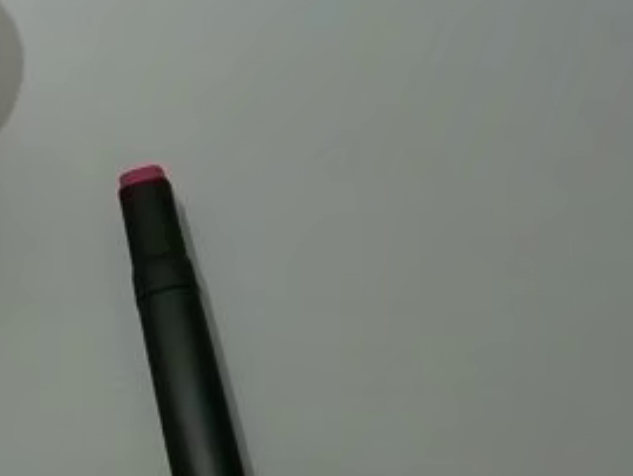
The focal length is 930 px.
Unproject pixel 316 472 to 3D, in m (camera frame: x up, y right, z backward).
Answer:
(-0.052, 0.000, -0.204)

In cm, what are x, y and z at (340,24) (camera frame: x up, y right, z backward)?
(6.0, 0.6, -26.9)

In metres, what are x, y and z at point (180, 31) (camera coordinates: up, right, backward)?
(0.059, -0.040, -0.270)

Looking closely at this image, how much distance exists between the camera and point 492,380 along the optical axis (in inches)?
8.47

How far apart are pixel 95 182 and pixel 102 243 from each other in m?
0.019

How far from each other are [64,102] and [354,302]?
0.332 feet

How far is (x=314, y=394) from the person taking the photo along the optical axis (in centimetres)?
21.4

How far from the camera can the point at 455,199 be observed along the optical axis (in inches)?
9.45

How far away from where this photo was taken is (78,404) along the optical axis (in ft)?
0.697

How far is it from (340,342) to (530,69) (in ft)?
0.309

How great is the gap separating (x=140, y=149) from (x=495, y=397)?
0.367 feet

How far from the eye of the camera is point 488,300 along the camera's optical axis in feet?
0.741

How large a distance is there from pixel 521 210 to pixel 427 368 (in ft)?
0.159

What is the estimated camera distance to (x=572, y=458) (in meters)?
0.206

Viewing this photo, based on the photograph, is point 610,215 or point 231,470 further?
point 610,215

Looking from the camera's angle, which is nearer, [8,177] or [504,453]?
[504,453]

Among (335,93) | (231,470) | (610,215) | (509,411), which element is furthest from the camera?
(335,93)

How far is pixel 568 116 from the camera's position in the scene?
25.2cm

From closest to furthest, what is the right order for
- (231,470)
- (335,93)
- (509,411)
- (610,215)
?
1. (231,470)
2. (509,411)
3. (610,215)
4. (335,93)

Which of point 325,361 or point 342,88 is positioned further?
point 342,88

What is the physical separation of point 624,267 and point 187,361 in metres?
0.106

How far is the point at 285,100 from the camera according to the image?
0.842 ft

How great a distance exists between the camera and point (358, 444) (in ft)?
0.680
